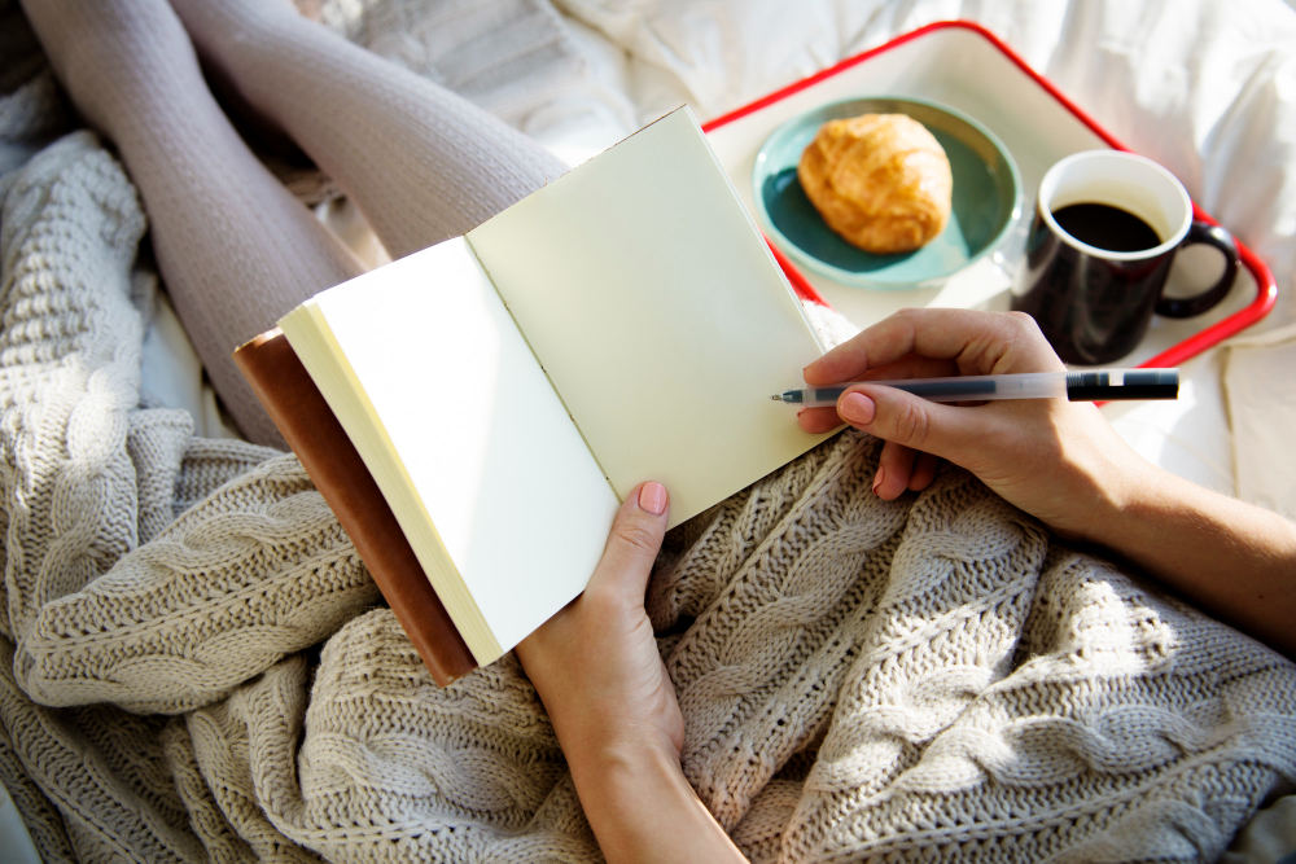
The camera is separated from the teal plate by 64.7 centimeters.
The camera is separated from the open notebook by 42.3 centimeters.
The camera is separated from the surface at (722, 1) by 76.8 centimeters.
